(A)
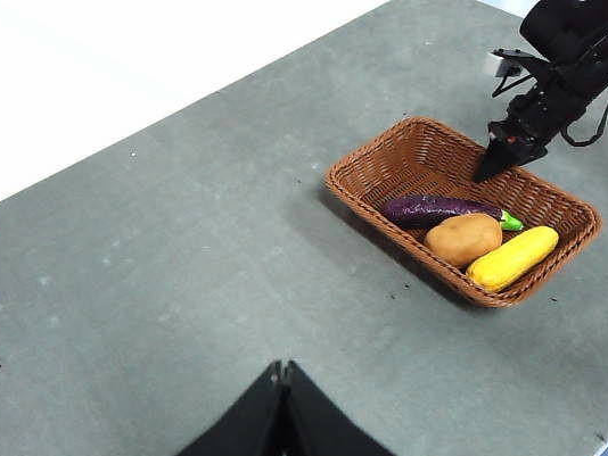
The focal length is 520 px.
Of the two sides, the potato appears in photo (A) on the right.
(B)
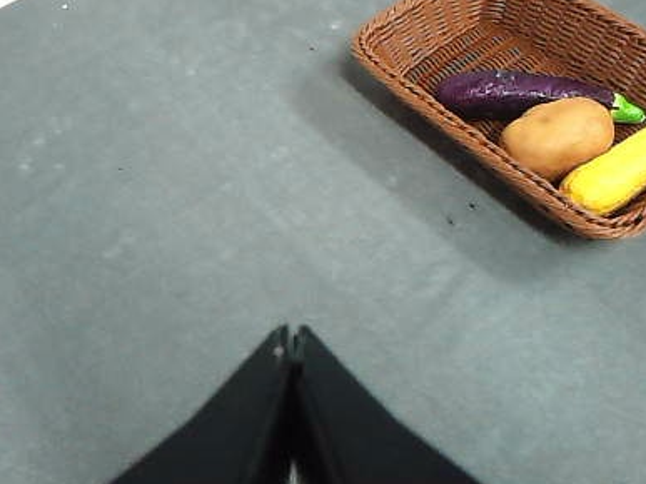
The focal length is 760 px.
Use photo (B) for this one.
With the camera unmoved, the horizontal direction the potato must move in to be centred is left.
